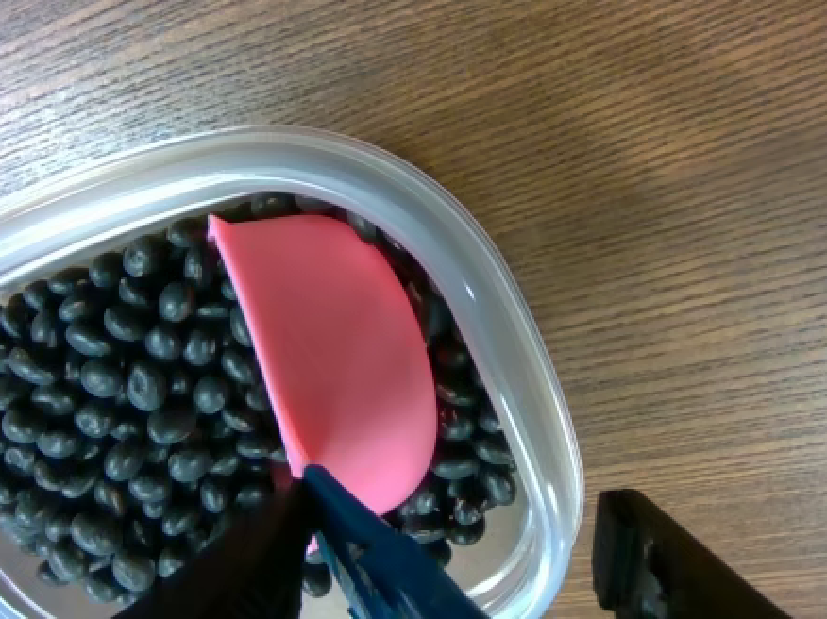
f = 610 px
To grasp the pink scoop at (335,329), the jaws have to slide left.
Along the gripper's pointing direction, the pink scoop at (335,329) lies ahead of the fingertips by 0.032 m.
